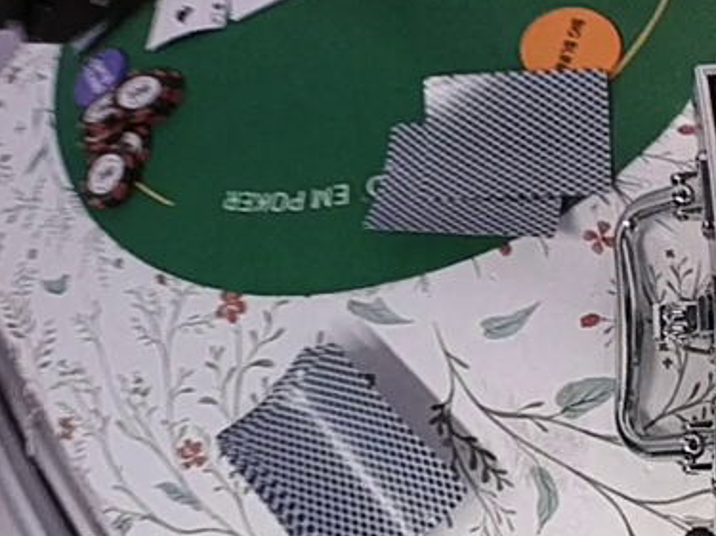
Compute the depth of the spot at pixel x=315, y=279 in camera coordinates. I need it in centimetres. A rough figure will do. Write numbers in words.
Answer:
Thirty centimetres
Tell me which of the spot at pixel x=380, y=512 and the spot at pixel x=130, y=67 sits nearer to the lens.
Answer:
The spot at pixel x=380, y=512
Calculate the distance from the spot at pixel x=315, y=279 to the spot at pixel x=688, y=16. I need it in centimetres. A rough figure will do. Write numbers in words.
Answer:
Twenty-two centimetres
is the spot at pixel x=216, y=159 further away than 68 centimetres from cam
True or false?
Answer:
False
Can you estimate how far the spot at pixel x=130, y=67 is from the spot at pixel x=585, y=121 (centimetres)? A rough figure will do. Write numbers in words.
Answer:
Thirty centimetres
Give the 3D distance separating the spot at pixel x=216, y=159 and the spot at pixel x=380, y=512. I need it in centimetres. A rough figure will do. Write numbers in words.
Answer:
Twenty-one centimetres
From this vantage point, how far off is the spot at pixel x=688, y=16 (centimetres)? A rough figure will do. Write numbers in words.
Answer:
Twenty-seven centimetres
